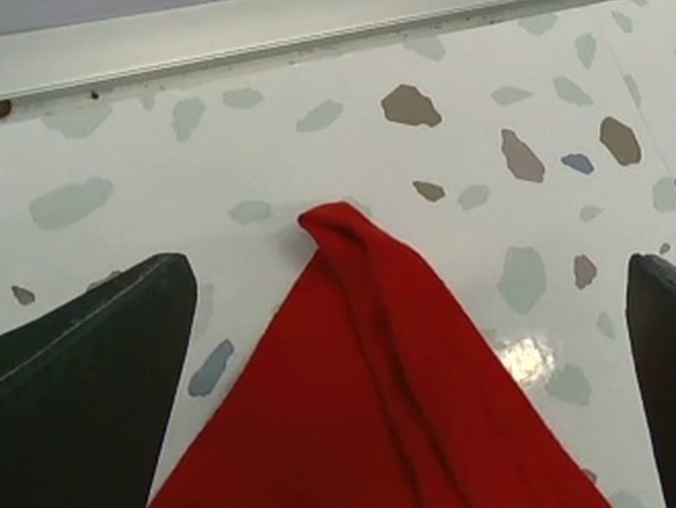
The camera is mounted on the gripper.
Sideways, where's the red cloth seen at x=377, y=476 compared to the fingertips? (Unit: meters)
left by 0.011 m
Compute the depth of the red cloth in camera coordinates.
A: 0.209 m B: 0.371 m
A: 0.209 m
